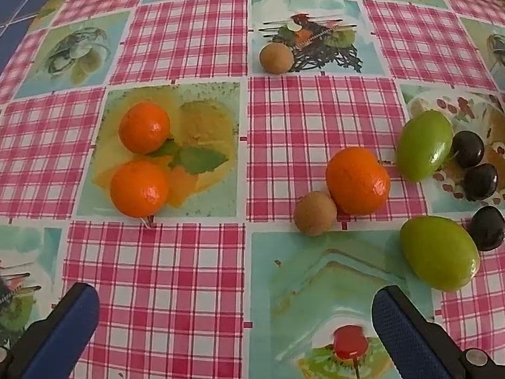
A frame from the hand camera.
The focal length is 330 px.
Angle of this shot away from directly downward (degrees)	26
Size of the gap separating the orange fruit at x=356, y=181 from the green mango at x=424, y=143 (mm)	18
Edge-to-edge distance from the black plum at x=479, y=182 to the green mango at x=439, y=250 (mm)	45
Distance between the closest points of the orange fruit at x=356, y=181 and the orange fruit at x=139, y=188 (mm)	93
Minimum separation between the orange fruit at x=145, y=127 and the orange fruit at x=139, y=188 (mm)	17
